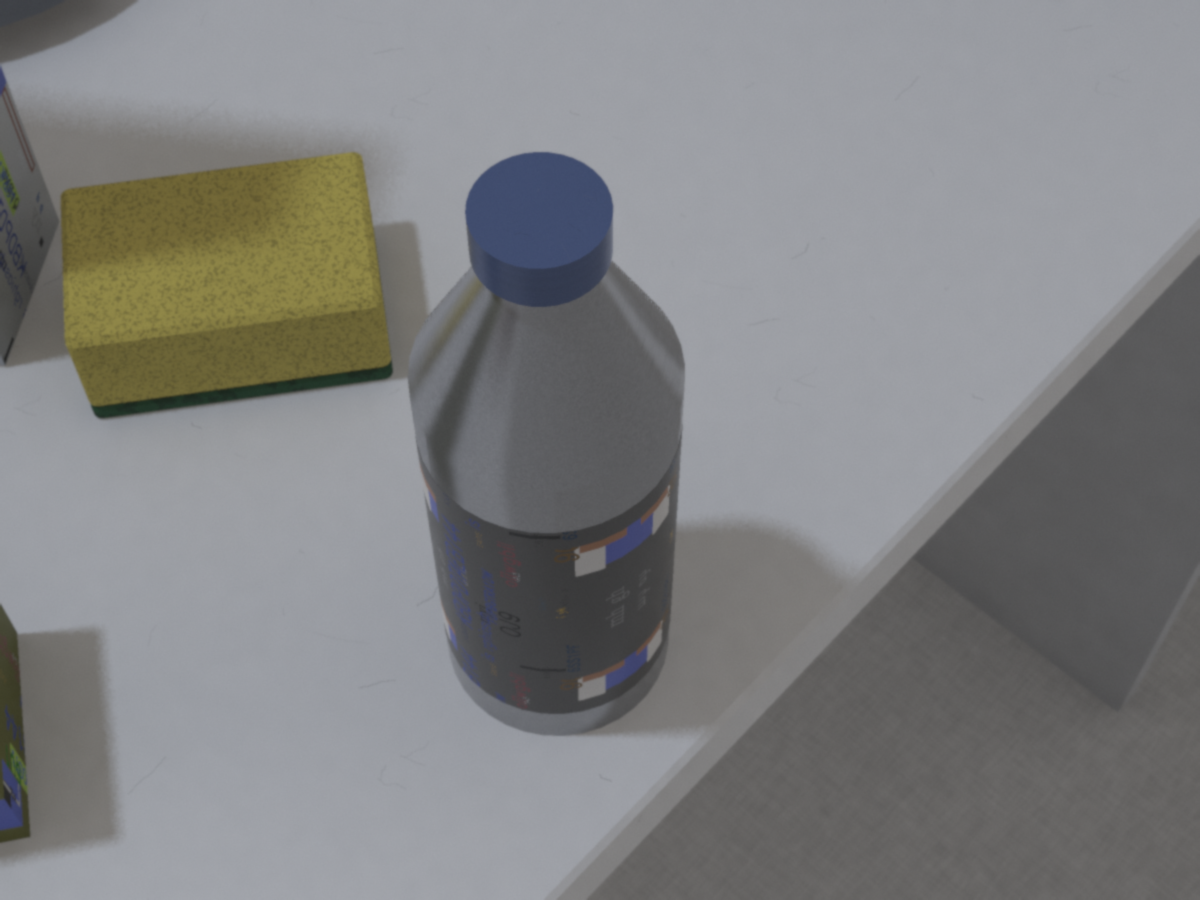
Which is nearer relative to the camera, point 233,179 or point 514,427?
point 514,427

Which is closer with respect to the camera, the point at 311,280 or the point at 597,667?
the point at 597,667

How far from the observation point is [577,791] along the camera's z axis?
0.540 m

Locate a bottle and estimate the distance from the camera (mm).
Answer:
(550,455), 429 mm

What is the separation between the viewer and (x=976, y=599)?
1389 mm

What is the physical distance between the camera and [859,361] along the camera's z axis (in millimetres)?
614

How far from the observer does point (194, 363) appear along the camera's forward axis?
586 mm

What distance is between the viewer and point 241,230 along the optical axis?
590 mm

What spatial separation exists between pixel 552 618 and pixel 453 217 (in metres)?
0.199

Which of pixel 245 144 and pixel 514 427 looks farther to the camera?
pixel 245 144

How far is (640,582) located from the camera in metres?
0.490

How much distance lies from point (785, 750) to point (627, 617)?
86.2cm

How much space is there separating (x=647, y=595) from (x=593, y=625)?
1.7 centimetres

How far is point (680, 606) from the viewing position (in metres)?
0.570

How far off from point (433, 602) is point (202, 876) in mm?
100

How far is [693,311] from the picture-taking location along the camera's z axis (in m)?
0.624

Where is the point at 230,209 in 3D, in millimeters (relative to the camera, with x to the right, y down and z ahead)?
(-111, -72, 594)

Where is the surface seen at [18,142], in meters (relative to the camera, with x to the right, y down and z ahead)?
(-0.176, -0.093, 0.600)
